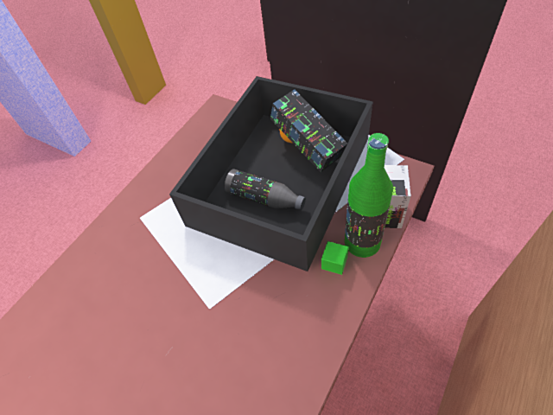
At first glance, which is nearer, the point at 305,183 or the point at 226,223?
the point at 226,223

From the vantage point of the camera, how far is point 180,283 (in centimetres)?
85.3

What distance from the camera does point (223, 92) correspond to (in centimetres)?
226.0

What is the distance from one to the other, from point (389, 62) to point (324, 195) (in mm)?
618

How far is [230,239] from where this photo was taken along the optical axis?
2.897 ft

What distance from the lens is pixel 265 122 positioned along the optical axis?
1.105m

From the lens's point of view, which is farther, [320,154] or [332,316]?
[320,154]

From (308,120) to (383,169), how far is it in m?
0.313

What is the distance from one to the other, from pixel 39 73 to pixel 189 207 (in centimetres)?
135.7

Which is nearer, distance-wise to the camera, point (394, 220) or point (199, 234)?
point (394, 220)

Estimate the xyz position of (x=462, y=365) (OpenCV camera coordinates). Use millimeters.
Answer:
(537, 455, 1187)

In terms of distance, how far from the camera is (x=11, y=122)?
7.462 ft

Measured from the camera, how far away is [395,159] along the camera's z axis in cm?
99.3

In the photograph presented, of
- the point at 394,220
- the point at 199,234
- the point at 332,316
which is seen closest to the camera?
the point at 332,316

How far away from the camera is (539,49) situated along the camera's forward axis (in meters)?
2.235

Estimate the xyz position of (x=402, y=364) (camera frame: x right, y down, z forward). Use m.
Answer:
(0.415, 0.518, 1.360)

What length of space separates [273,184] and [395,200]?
10.29 inches

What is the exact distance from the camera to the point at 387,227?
2.901 feet

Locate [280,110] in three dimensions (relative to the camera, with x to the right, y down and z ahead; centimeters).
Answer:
(0.9, -22.0, 93.3)

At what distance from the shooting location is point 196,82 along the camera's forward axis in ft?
7.660

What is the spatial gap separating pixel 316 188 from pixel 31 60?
1.448 meters

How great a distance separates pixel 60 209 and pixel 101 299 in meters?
1.220

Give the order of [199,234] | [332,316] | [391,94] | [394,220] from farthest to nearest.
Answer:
[391,94] → [199,234] → [394,220] → [332,316]
